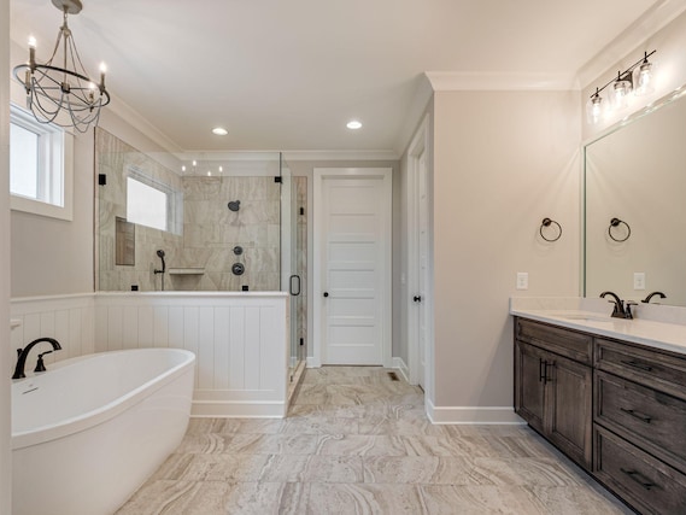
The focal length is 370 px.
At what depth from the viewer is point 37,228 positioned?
2362mm

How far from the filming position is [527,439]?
7.93 ft

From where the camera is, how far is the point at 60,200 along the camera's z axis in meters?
2.55

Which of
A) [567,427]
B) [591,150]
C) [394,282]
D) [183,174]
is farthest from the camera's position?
[394,282]

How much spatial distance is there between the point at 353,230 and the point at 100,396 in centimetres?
286

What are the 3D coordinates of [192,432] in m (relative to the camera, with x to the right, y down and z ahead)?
(-1.05, 1.22, 2.59)

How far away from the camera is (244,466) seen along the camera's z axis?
2127 mm

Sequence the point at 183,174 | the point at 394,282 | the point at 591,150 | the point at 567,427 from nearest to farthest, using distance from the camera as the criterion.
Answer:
the point at 567,427, the point at 591,150, the point at 183,174, the point at 394,282

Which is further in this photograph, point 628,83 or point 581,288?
point 581,288

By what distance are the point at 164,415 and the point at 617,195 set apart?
3.03 meters

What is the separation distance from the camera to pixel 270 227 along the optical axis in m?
3.48

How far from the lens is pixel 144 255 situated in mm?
3241

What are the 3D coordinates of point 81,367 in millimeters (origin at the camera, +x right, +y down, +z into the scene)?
(-1649, 693, 2371)

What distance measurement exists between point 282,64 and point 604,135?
2.23 m

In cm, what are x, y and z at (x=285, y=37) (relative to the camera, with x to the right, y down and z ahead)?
(-35, -133, 223)

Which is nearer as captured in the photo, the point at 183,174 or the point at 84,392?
the point at 84,392

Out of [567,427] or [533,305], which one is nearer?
[567,427]

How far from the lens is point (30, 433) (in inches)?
53.2

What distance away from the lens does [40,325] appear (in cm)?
238

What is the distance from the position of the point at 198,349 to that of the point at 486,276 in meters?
2.25

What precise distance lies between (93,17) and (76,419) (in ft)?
6.82

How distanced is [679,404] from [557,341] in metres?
0.78

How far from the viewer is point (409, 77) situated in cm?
267
